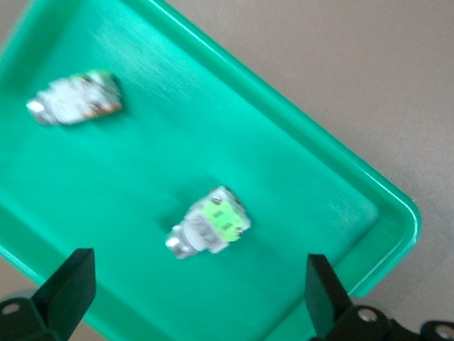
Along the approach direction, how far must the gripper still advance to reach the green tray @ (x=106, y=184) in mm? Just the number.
144

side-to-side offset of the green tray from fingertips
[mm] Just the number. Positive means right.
-90

